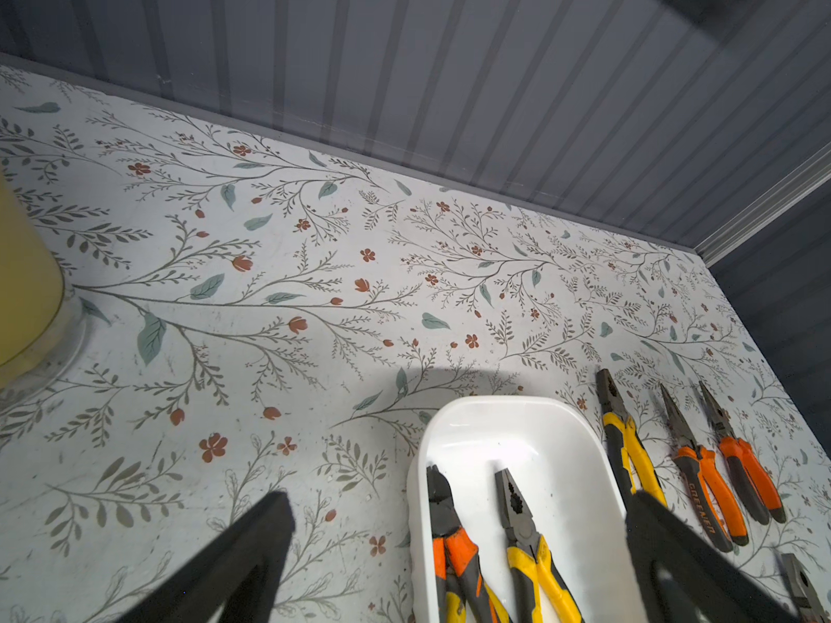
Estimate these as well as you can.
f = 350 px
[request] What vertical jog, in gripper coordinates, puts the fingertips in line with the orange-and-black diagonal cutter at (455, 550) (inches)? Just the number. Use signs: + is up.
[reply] -6.0
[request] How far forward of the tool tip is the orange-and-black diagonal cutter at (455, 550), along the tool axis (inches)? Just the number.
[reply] 3.1
